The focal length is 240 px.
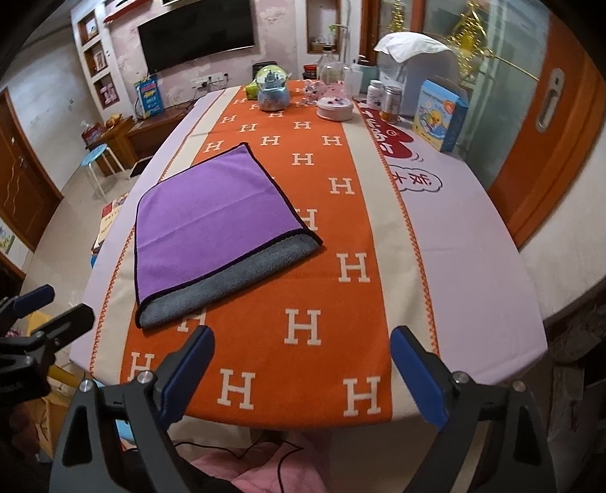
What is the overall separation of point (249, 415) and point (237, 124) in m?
0.696

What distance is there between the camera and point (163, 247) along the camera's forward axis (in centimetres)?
35.6

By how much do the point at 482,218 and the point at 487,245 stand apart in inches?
2.90

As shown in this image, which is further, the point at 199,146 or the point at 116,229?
the point at 199,146

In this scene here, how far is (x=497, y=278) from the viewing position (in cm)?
30.9

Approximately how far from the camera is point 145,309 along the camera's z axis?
0.275 meters

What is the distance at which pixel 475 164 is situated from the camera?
62.8cm

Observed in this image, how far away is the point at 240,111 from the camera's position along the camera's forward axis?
0.678 m

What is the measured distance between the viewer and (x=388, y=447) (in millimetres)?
670

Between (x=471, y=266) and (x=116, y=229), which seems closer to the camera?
(x=471, y=266)

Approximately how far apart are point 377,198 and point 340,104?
0.357m

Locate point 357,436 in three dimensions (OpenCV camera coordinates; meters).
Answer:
(0.226, 0.769, 0.716)

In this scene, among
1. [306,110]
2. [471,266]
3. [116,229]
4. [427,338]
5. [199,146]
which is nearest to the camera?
[427,338]

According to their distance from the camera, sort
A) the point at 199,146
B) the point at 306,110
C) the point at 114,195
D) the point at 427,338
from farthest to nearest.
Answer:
the point at 114,195 → the point at 306,110 → the point at 199,146 → the point at 427,338

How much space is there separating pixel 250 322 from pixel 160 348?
0.460 feet

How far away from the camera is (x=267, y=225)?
373 millimetres

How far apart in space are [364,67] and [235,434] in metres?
1.542

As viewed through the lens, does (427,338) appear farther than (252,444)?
No

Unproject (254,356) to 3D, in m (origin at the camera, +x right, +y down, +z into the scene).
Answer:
(-0.059, 0.133, 0.260)

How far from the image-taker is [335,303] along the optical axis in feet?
0.979

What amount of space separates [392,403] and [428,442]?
0.919 metres

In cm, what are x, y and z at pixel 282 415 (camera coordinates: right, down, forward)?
(-2.3, 19.1, 21.8)

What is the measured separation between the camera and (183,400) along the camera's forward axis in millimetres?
70
